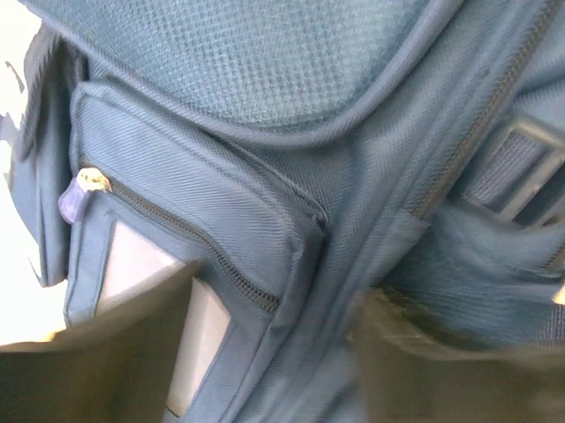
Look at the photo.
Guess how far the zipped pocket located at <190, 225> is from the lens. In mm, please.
roughly 127 millimetres
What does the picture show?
A close-up of a blue-grey fabric bag with zips and pockets, seen above two blurry gripper fingers.
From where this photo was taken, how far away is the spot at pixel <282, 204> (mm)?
roughly 107 millimetres
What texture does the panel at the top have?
A fine mesh-like weave.
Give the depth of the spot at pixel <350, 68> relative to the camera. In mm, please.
roughly 90 millimetres
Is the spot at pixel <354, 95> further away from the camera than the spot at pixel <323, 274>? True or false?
false
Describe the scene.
A blue-grey fabric bag fills most of the view, with a mesh-textured panel at the top and a zipped pocket on the left. Another zip and a buckle or strap adjuster are on the right. Two blurry dark gripper fingers show at the bottom, and the background at the left is very bright.
